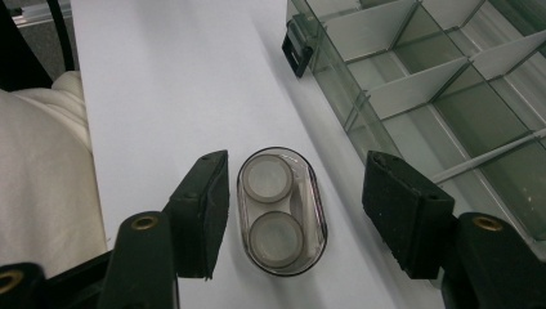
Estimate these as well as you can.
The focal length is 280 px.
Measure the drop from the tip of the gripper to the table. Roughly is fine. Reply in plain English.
I'd estimate 0.05m.
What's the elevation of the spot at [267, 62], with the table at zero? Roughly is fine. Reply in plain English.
It's 0.00m up.
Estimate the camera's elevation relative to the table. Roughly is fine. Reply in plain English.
It's 0.15m up.
